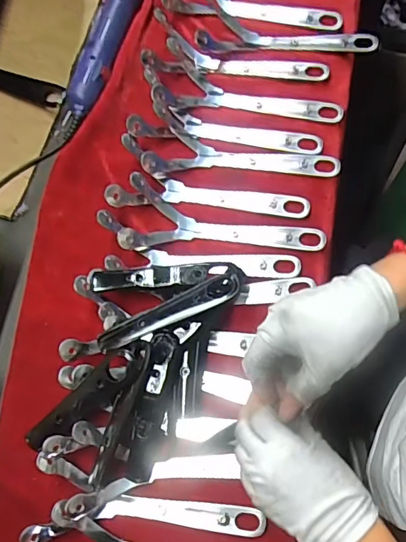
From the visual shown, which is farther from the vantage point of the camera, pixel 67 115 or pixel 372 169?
pixel 372 169

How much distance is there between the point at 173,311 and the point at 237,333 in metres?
0.08

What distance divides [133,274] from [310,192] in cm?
22.2

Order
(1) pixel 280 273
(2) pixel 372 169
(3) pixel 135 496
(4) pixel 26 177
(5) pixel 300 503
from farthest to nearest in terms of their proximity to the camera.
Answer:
(2) pixel 372 169 → (4) pixel 26 177 → (1) pixel 280 273 → (3) pixel 135 496 → (5) pixel 300 503

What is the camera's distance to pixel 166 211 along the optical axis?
0.55 metres

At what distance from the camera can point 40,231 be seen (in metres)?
0.55

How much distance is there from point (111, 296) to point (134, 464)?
17.9 cm

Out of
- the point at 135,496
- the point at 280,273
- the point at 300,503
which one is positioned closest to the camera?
the point at 300,503

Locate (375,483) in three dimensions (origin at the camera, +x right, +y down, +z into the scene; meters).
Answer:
(0.174, 0.213, 0.424)

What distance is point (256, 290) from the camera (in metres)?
0.50

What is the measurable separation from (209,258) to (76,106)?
24.3 cm

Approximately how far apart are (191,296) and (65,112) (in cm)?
29.9

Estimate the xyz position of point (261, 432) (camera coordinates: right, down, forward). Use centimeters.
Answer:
(4.6, 12.6, 34.2)

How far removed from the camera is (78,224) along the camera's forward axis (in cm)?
55.1

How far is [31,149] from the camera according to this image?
0.61 m

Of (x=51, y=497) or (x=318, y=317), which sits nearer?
(x=318, y=317)

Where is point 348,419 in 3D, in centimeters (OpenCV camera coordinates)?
(21.8, 22.2, 64.6)

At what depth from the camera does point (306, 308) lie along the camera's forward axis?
335 millimetres

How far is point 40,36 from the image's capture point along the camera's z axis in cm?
66.4

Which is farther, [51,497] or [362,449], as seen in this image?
[362,449]

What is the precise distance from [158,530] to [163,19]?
0.60m

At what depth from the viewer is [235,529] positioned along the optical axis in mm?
403

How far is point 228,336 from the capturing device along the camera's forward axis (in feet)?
1.59
